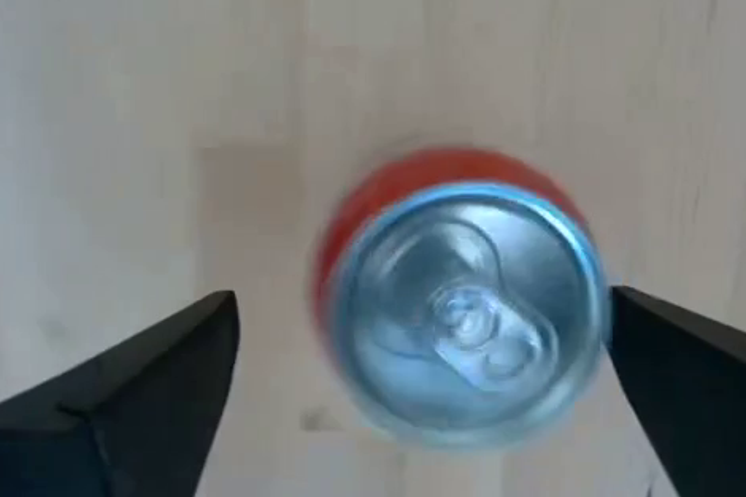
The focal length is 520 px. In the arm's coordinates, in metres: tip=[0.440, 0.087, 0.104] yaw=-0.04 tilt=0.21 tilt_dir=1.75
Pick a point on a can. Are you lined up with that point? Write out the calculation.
Can: at (461, 299)
Spot straight below the gripper: (421, 318)
Offset right in the picture ≈ 0.007 m
Offset up in the picture ≈ 0.006 m
Picture right, in the arm's axes = (cos(yaw), sin(yaw)) = (cos(-0.04), sin(-0.04)) = (0.999, -0.040)
Picture up, in the arm's axes = (-sin(yaw), cos(yaw)) = (0.040, 0.999)
Move = offset right * picture right + offset up * picture up = 0.007 * (0.999, -0.040) + 0.006 * (0.040, 0.999) = (0.007, 0.006) m
Target = tip + move = (0.440, 0.087) + (0.007, 0.006) = (0.447, 0.093) m
Length of the move = sqrt(0.007^2 + 0.006^2) = 0.009 m
Lined up (within 0.02 m)? 0.009 < 0.02, so yes
